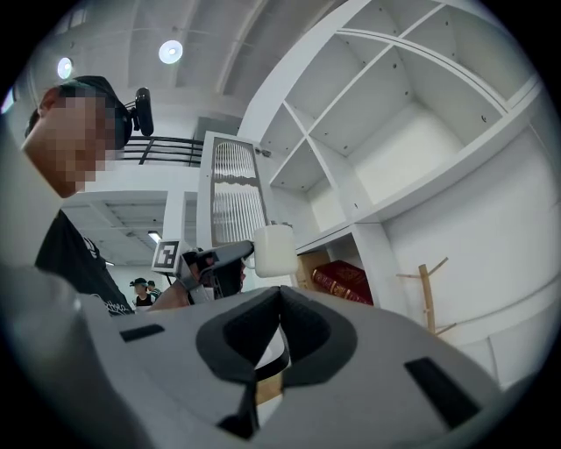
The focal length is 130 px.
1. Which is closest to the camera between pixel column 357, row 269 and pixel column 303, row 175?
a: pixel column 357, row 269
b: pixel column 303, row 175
a
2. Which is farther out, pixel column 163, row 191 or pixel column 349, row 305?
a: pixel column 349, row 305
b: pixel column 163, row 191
b
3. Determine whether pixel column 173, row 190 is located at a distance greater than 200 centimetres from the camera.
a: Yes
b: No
b
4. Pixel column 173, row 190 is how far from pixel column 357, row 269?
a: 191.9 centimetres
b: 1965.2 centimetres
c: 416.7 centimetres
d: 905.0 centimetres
a
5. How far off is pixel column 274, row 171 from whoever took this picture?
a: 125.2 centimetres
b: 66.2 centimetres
b
